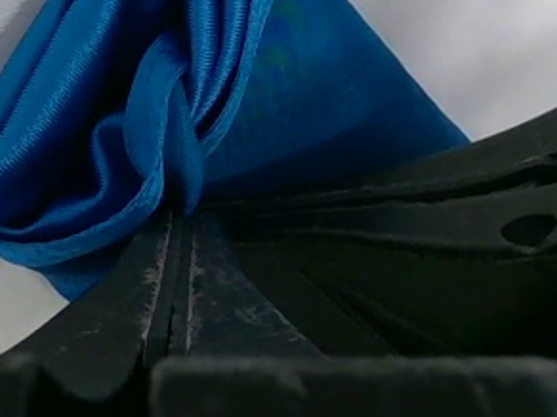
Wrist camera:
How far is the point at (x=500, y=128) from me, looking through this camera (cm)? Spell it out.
Twenty-four centimetres
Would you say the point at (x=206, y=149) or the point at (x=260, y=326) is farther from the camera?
The point at (x=206, y=149)
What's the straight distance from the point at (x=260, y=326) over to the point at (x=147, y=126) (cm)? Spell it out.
Five centimetres
